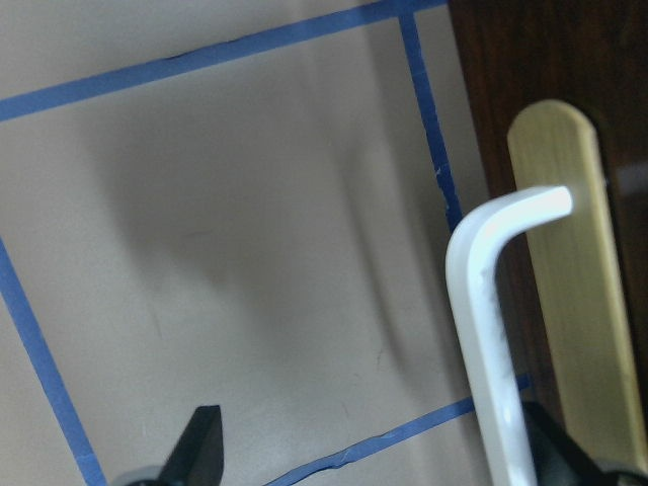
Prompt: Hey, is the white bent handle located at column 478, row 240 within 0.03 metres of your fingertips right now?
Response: No.

